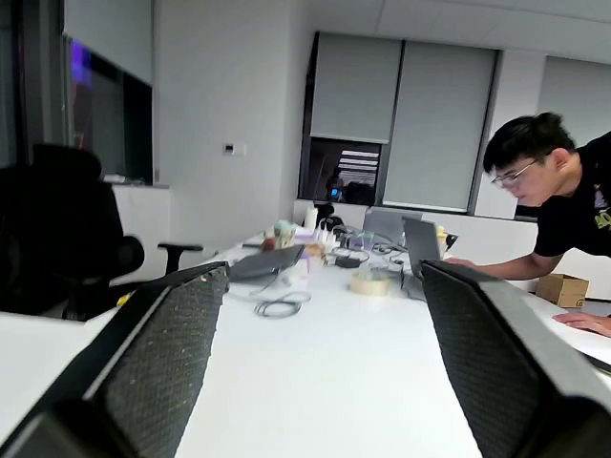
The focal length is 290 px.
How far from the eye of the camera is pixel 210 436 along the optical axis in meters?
0.308

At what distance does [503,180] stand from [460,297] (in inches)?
38.31

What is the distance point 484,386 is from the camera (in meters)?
0.064

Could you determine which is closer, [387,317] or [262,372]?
[262,372]

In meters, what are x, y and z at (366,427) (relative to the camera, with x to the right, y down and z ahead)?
(0.059, 0.212, 0.344)

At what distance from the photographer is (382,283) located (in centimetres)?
81.0

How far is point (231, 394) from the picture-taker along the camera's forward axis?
14.67 inches

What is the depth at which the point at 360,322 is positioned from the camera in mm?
630

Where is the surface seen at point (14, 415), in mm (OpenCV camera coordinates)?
(-321, 178, 300)

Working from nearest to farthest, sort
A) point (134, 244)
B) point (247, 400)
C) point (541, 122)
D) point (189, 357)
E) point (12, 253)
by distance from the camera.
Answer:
point (189, 357)
point (247, 400)
point (541, 122)
point (12, 253)
point (134, 244)

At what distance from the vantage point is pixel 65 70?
1.437 m

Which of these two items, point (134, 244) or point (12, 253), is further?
point (134, 244)

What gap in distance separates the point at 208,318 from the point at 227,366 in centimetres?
38.8

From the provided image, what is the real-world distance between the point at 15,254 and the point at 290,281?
104.5 cm

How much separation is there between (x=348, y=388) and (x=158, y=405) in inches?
15.48

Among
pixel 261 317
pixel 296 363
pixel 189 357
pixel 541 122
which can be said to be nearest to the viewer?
pixel 189 357

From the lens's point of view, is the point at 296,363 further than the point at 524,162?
No

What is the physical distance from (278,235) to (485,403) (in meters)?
1.035

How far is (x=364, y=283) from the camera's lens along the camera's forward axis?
807 millimetres

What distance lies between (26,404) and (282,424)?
28.8 centimetres

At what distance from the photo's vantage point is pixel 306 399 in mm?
380

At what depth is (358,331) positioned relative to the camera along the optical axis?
591 millimetres

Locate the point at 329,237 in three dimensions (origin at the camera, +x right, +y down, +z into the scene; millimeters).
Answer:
(71, -58, 1461)
